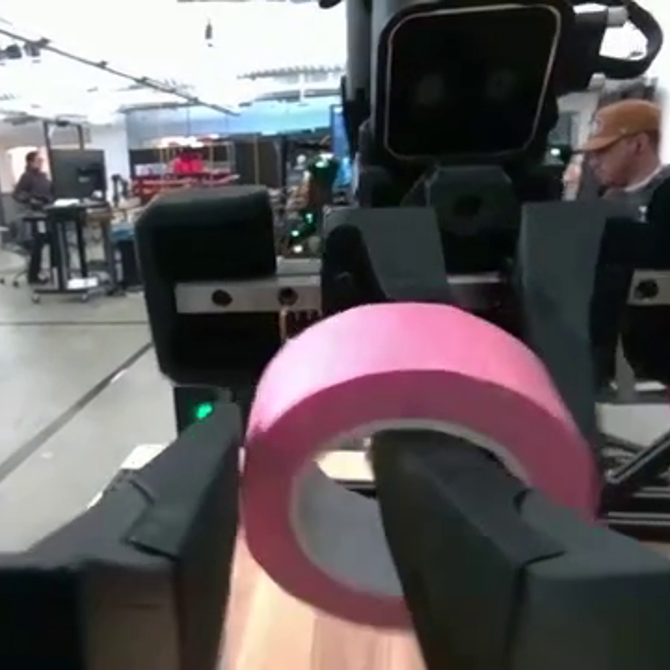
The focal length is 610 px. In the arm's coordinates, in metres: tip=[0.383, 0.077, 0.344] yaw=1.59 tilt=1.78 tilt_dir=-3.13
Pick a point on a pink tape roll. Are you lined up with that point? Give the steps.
Pink tape roll: pixel (397, 365)
Where the gripper would land if lowered straight down: (314, 512)
Offset right in the image ≈ 0.013 m
Offset up in the image ≈ -0.017 m (as if seen from straight overhead; perspective puts the point's pixel above the landing spot)
Image right, in the arm's axes = (cos(yaw), sin(yaw)) = (cos(1.59), sin(1.59)) = (-0.019, 1.000)
Image up, in the arm's axes = (-sin(yaw), cos(yaw)) = (-1.000, -0.019)
Move = offset right × image right + offset up × image up = 0.013 × (-0.019, 1.000) + (-0.017) × (-1.000, -0.019) = (0.017, 0.013) m
Target = tip + move = (0.383, 0.077) + (0.017, 0.013) = (0.400, 0.090) m
Distance to move = √(0.017² + 0.013²) = 0.021 m
Lined up (within 0.02 m)? 0.021 ≥ 0.02, so no
